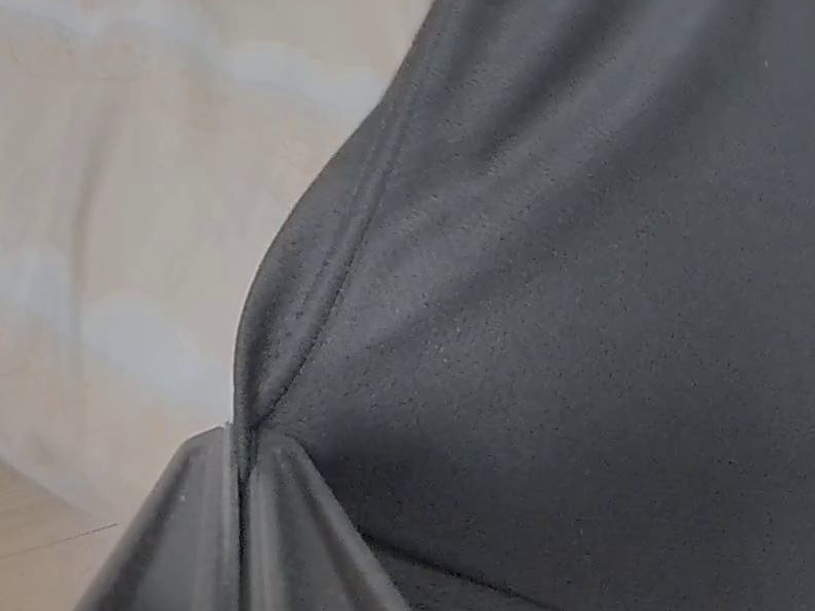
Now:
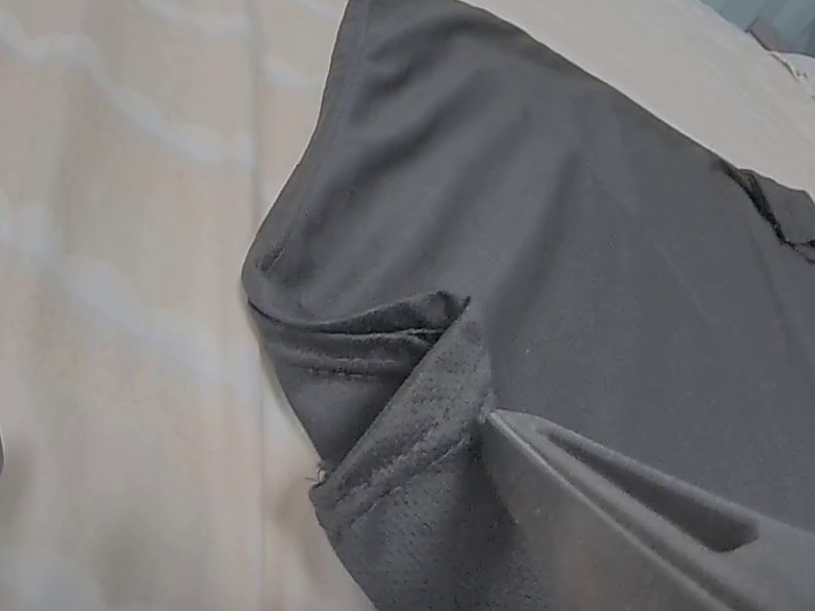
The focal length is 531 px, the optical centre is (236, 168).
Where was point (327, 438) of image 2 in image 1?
[593, 155]
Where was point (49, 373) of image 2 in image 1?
[236, 153]
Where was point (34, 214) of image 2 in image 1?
[184, 12]
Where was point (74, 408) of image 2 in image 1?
[272, 184]
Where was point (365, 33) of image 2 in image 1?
out of view
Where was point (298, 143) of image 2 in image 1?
out of view
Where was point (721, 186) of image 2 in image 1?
out of view
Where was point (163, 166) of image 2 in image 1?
out of view
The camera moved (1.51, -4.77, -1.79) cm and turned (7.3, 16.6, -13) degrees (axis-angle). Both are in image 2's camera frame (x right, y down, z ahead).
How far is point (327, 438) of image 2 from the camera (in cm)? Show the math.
Match in image 1: (593, 155)
Lens distortion: too large to triangulate
Estimated depth ≈ 13.7 cm
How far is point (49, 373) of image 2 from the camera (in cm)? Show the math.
Match in image 1: (236, 153)
Lens distortion: too large to triangulate
Estimated depth ≈ 13.4 cm
